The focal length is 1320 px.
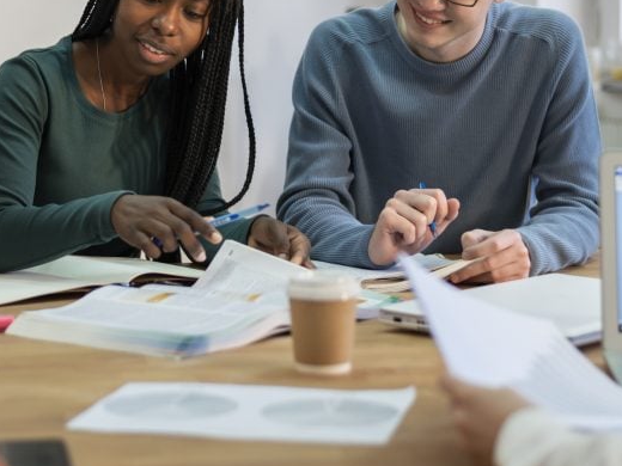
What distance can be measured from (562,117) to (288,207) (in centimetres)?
51

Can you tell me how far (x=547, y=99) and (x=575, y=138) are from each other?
0.28 ft

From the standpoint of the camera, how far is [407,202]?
194cm

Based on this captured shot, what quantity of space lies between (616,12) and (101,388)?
3227mm

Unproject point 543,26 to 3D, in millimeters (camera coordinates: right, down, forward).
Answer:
(424, -377, 2404)

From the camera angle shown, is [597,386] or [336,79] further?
[336,79]

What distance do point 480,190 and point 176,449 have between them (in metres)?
1.35

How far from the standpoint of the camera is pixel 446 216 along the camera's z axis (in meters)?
1.95

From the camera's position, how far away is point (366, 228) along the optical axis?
2.09m

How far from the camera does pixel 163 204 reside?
191 cm

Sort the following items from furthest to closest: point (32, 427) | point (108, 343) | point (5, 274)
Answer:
point (5, 274) → point (108, 343) → point (32, 427)

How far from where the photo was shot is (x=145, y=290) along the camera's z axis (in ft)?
5.80

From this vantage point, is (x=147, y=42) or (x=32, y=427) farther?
(x=147, y=42)

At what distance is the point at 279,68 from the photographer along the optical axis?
389 cm

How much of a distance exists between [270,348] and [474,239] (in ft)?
1.72

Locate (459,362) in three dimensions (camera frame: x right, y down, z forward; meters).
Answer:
(0.12, 0.10, 1.07)

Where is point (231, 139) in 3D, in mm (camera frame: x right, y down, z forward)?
(-224, -264, 3688)

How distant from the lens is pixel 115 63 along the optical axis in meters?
2.31

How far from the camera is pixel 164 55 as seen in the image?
2.23m

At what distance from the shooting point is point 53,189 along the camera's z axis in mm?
2240

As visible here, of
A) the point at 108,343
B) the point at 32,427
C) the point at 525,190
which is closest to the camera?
the point at 32,427

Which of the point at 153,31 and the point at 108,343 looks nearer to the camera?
the point at 108,343

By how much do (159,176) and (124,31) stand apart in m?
0.28
